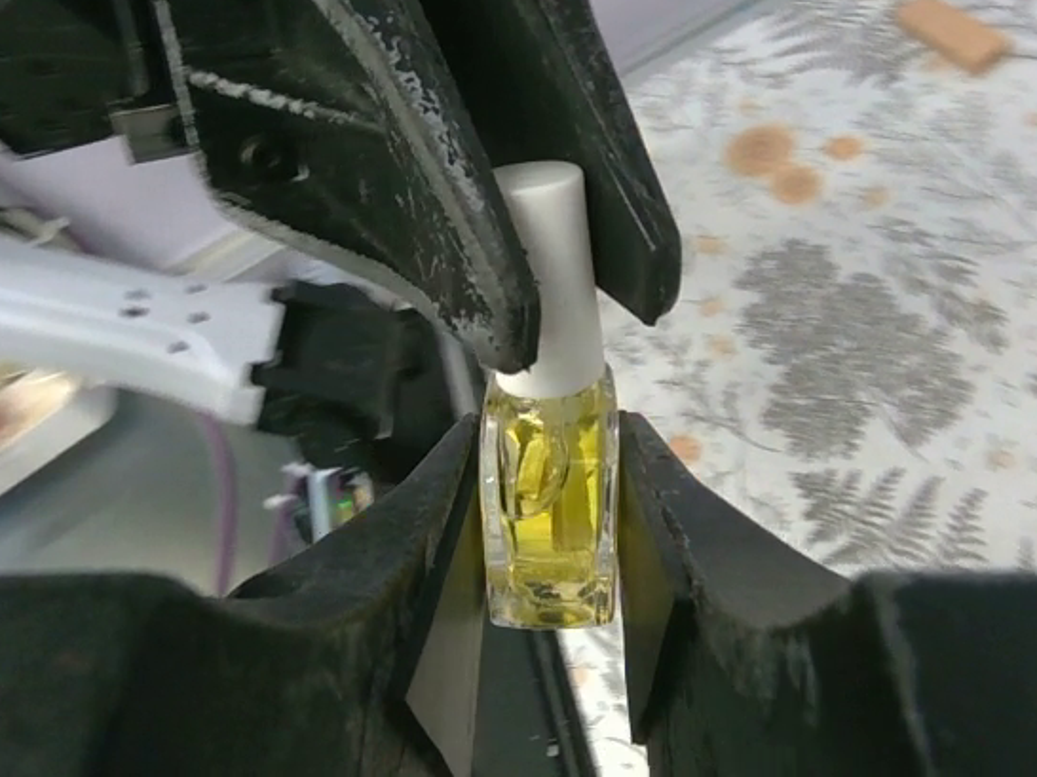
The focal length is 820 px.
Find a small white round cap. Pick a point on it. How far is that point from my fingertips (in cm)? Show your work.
Where the fingertips would meet: pixel (552, 431), depth ~ 14.9 cm
Small white round cap: pixel (540, 187), depth ~ 10.5 cm
Forward = object depth - fingertip depth = 10.5 - 14.9 = -4.4 cm
Right of the fingertips ~ -0.1 cm
Down from the fingertips ~ -3.6 cm
Distance = sqrt(forward**2 + right**2 + down**2) = sqrt((-4.4)**2 + (-0.1)**2 + (-3.6)**2) = 5.7 cm
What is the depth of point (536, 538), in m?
0.127
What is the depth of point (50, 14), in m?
0.217
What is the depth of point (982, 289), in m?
0.437
